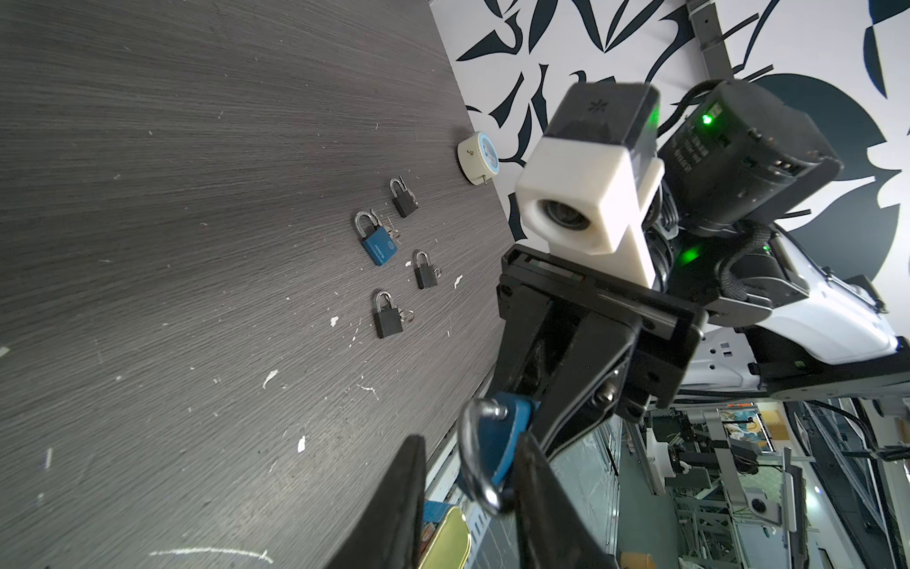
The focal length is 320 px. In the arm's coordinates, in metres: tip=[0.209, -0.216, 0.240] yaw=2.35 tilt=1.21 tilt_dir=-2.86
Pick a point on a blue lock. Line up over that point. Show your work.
Blue lock: pixel (377, 243)
Where the gripper would land: (196, 461)
Offset right in the image ~ 0.106 m
Offset up in the image ~ 0.214 m
Image right, in the arm's axes = (cos(yaw), sin(yaw)) = (cos(2.35), sin(2.35)) = (-0.703, 0.711)
Image up, in the arm's axes = (-sin(yaw), cos(yaw)) = (-0.711, -0.703)
Move = offset right * image right + offset up * image up = 0.106 * (-0.703, 0.711) + 0.214 * (-0.711, -0.703) = (-0.227, -0.075) m
Target = tip + move = (0.209, -0.216) + (-0.227, -0.075) = (-0.018, -0.291) m
Distance to move = sqrt((-0.227)**2 + (-0.075)**2) = 0.239 m
Lined up before moving (within 0.02 m)? 0.239 >= 0.02, so no
